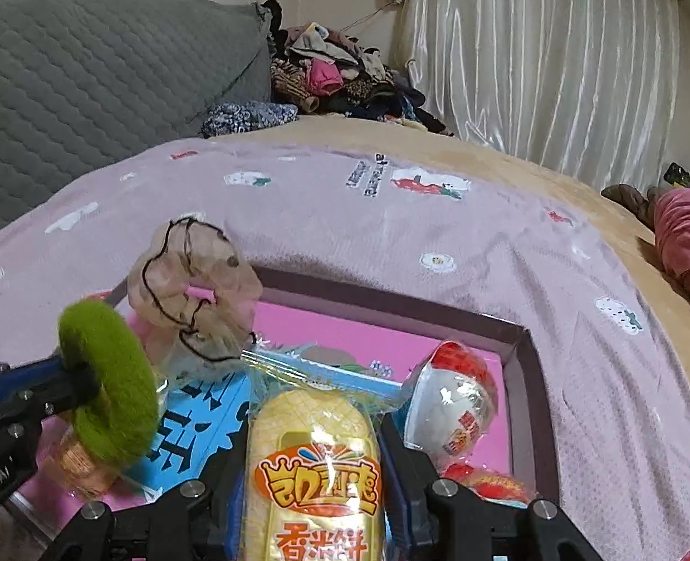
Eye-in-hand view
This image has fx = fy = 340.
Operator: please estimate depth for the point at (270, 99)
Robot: 55.4 inches
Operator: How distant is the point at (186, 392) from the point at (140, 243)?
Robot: 8.4 inches
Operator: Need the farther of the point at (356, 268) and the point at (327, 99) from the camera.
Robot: the point at (327, 99)
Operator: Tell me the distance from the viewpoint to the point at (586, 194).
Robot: 37.2 inches
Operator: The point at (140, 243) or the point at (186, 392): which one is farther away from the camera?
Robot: the point at (140, 243)
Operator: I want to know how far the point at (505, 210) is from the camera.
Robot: 19.8 inches
